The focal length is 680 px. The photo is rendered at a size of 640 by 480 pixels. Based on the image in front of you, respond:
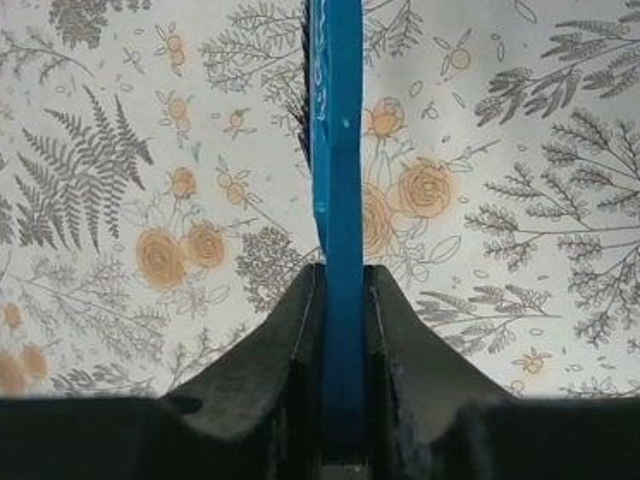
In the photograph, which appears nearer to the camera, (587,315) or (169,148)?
(587,315)

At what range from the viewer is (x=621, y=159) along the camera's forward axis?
0.901 ft

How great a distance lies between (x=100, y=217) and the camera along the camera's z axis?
0.449 metres

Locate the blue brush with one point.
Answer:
(336, 105)

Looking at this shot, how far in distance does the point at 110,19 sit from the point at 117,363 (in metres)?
0.232

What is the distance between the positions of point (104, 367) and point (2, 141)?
0.575ft

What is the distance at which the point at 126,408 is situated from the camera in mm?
35

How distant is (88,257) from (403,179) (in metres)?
0.244

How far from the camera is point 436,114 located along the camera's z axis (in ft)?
1.020

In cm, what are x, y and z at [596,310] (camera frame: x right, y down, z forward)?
(12.3, 3.1, 29.7)

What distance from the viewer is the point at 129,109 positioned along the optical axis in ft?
1.346

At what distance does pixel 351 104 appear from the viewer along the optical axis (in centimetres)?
15.1

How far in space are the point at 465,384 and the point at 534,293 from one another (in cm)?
23.9

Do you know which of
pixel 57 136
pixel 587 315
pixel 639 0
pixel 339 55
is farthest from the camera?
pixel 57 136

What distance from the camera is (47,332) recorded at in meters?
0.513

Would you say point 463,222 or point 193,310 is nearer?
point 463,222

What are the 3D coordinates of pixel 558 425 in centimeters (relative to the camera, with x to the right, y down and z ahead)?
(1.2, 0.9, 3.4)

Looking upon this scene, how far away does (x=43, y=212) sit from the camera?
47.9 centimetres
